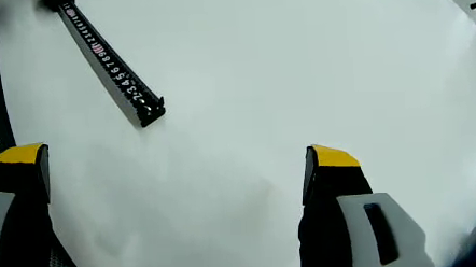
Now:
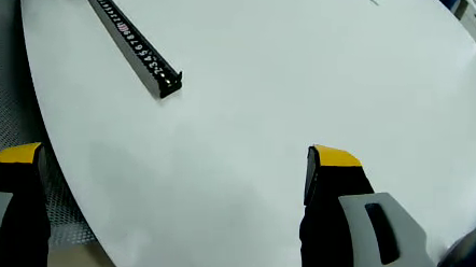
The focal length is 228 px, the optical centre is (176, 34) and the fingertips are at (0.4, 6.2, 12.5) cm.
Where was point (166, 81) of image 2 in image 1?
[147, 108]
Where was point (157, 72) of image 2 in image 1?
[137, 98]
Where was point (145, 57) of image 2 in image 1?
[123, 81]
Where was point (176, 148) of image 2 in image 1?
[163, 170]
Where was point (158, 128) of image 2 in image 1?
[142, 155]
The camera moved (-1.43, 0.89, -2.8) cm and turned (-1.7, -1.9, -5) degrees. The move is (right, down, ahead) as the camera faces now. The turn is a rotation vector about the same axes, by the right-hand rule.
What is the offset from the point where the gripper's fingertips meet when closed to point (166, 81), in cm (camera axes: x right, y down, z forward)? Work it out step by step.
Same point in image 1: (147, 108)
Lens distortion: too large to triangulate
Depth by eye ≈ 21.2 cm
Right of the camera = (x - centre x) × depth / focal length = (166 - 176) × 21.2 / 228 = -0.9 cm
Down from the camera = (y - centre y) × depth / focal length = (81 - 34) × 21.2 / 228 = 4.4 cm
From the fingertips = (right, down, depth) - fingertips = (-0.9, 4.4, 21.2) - (0.4, 6.2, 12.5) = (-1.3, -1.8, 8.7) cm
Between the fingers? no
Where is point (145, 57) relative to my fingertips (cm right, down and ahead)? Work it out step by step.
Same point in image 1: (123, 81)
Lens distortion: too large to triangulate
Depth by eye ≈ 23.7 cm
Right of the camera = (x - centre x) × depth / focal length = (145 - 176) × 23.7 / 228 = -3.2 cm
Down from the camera = (y - centre y) × depth / focal length = (57 - 34) × 23.7 / 228 = 2.4 cm
From the fingertips = (right, down, depth) - fingertips = (-3.2, 2.4, 23.7) - (0.4, 6.2, 12.5) = (-3.6, -3.8, 11.2) cm
Between the fingers? no
